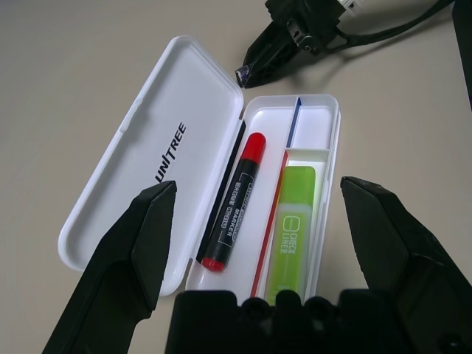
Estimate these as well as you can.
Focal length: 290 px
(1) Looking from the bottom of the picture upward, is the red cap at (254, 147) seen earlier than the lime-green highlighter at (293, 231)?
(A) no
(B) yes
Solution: A
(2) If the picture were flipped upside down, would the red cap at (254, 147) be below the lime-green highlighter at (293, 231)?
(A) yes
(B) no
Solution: A
